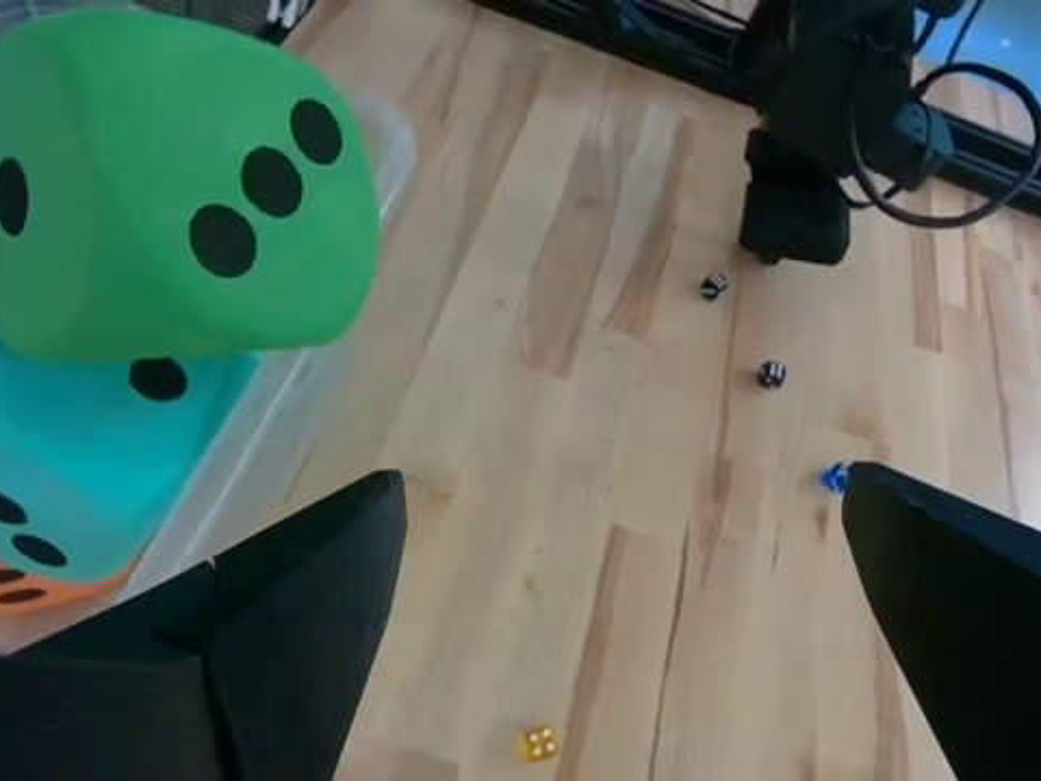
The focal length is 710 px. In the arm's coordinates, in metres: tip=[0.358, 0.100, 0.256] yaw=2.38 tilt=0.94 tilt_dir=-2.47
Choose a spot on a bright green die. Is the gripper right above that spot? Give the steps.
Bright green die: pixel (168, 198)
Spot straight below the gripper: (491, 723)
Offset right in the picture ~ -0.095 m
Offset up in the picture ~ 0.069 m
Picture right, in the arm's axes = (cos(yaw), sin(yaw)) = (cos(2.38), sin(2.38)) = (-0.724, 0.690)
Picture up, in the arm's axes = (-sin(yaw), cos(yaw)) = (-0.690, -0.724)
Move = offset right * picture right + offset up * picture up = -0.095 * (-0.724, 0.690) + 0.069 * (-0.690, -0.724) = (0.021, -0.116) m
Goal = tip + move = (0.358, 0.100) + (0.021, -0.116) = (0.379, -0.016) m
Length of the move = sqrt(0.021**2 + (-0.116)**2) = 0.118 m
Lined up (within 0.02 m)? 0.118 >= 0.02, so no
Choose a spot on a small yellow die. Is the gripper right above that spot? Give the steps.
Small yellow die: pixel (538, 745)
Spot straight below the gripper: (491, 723)
Offset right in the picture ~ 0.022 m
Offset up in the picture ~ -0.009 m
Picture right, in the arm's axes = (cos(yaw), sin(yaw)) = (cos(2.38), sin(2.38)) = (-0.724, 0.690)
Picture up, in the arm's axes = (-sin(yaw), cos(yaw)) = (-0.690, -0.724)
Move = offset right * picture right + offset up * picture up = 0.022 * (-0.724, 0.690) + (-0.009) * (-0.690, -0.724) = (-0.010, 0.022) m
Goal = tip + move = (0.358, 0.100) + (-0.010, 0.022) = (0.348, 0.122) m
Length of the move = sqrt((-0.010)**2 + 0.022**2) = 0.024 m
Lined up (within 0.02 m)? 0.024 >= 0.02, so no
